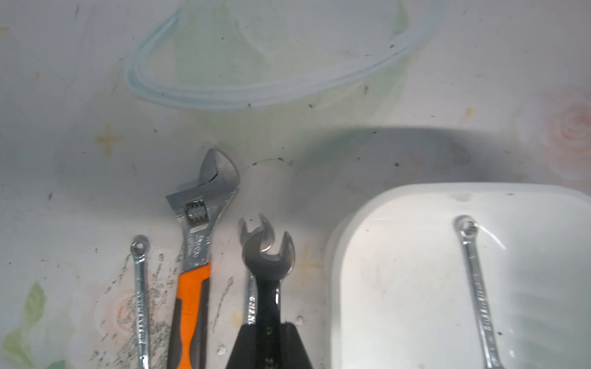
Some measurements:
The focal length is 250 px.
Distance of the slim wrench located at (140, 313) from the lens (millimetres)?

Estimated at 177mm.

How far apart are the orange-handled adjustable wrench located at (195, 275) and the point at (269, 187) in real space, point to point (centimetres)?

That's roughly 8.2cm.

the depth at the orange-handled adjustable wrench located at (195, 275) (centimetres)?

The orange-handled adjustable wrench located at (195, 275) sits about 17.3cm away.

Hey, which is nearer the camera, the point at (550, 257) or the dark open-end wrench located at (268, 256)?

The dark open-end wrench located at (268, 256) is nearer the lens.

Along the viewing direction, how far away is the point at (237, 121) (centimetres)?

I'd estimate 19.7cm.

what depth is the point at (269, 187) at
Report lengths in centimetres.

Looks like 19.5cm.

